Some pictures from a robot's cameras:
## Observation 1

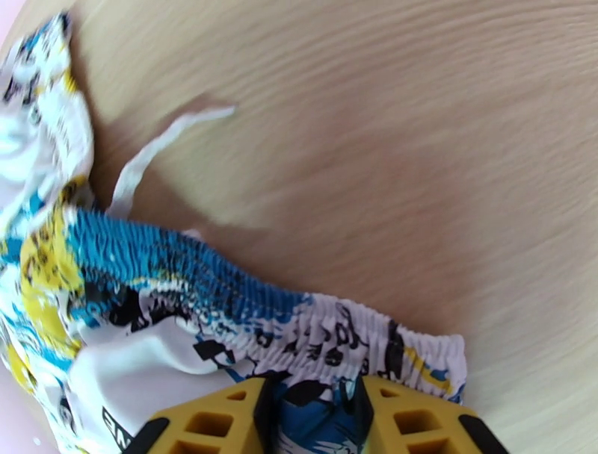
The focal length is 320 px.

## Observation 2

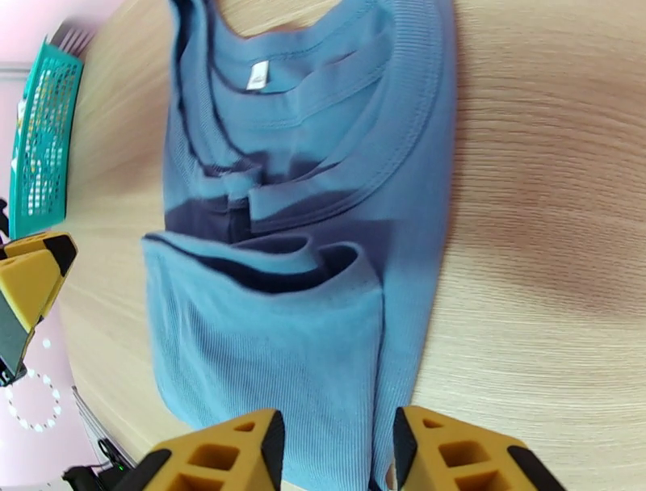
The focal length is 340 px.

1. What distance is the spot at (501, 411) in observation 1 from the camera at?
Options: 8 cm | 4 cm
8 cm
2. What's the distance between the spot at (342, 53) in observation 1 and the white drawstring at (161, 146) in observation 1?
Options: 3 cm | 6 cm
6 cm
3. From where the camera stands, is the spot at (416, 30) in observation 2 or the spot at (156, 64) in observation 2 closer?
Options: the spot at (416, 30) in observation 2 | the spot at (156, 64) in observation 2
the spot at (416, 30) in observation 2
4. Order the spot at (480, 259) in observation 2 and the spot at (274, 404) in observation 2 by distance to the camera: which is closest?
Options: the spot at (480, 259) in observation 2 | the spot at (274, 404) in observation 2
the spot at (480, 259) in observation 2
